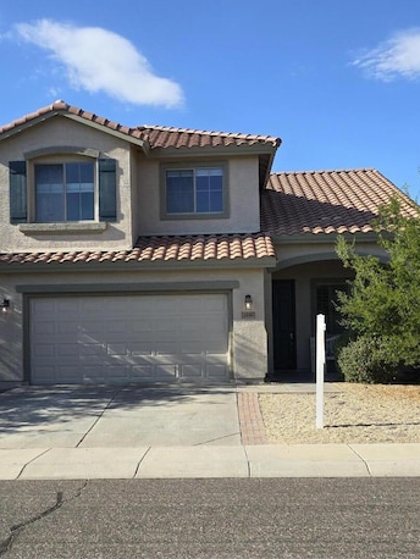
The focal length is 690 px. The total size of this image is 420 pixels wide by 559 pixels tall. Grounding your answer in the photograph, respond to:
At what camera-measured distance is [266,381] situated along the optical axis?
663 inches

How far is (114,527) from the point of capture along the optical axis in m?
5.95

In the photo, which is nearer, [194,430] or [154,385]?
[194,430]

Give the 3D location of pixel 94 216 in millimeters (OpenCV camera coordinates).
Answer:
(-2910, -1579, 17410)

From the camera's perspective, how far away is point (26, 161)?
17379mm

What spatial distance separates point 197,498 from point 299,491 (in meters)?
1.12

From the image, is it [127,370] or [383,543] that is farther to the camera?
[127,370]

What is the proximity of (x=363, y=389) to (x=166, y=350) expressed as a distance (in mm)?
4700

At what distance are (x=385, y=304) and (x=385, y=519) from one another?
7.73 m

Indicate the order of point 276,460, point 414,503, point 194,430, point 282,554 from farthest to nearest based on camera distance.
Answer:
point 194,430 → point 276,460 → point 414,503 → point 282,554

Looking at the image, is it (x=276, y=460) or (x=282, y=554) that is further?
(x=276, y=460)

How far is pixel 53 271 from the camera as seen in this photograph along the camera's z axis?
1647 centimetres

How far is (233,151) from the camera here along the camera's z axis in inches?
707

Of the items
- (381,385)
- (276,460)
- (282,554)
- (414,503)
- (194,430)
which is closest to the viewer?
(282,554)

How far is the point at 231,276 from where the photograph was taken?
16.6 metres

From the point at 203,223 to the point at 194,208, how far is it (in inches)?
20.2

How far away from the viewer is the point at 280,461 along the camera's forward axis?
8.85 meters

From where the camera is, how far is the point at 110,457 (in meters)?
9.29

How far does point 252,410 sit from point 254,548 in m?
7.43

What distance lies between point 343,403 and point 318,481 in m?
5.61

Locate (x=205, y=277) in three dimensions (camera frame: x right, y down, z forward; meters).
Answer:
(-0.11, -0.04, 16.65)

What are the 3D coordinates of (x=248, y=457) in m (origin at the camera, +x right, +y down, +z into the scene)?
(0.51, 2.37, 9.17)

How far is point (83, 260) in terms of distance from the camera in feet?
53.3
